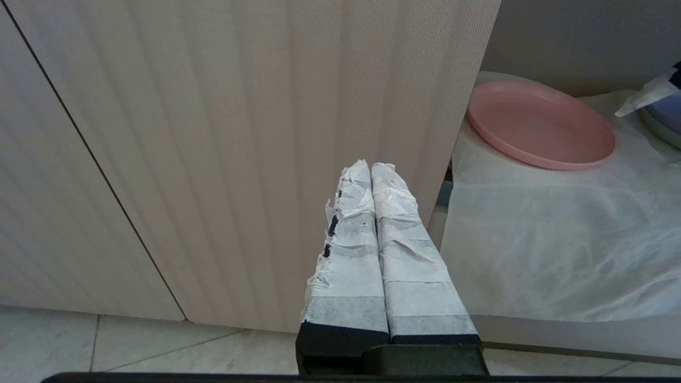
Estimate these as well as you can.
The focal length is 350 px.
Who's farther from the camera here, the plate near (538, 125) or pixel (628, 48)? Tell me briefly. Pixel (628, 48).
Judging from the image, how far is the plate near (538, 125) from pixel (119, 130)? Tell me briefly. Estimated: 535 mm.
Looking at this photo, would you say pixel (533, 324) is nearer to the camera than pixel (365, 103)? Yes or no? No.
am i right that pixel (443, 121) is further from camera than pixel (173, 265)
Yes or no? No.
